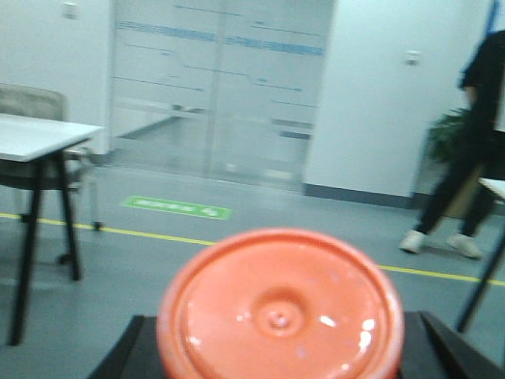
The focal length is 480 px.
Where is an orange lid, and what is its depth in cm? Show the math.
Pixel: (276, 317)
Opposite edges: (170, 285), (387, 350)
Size in pixels = sqrt((387 - 170)**2 + (350 - 285)**2) = 227 px
True size ~ 4.2 cm
Depth = focal length * true size / size in pixels = 480 * 4.2 / 227 = 8.9 cm
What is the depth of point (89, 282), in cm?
225.6
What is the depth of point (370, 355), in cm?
8.1
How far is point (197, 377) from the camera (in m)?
0.079
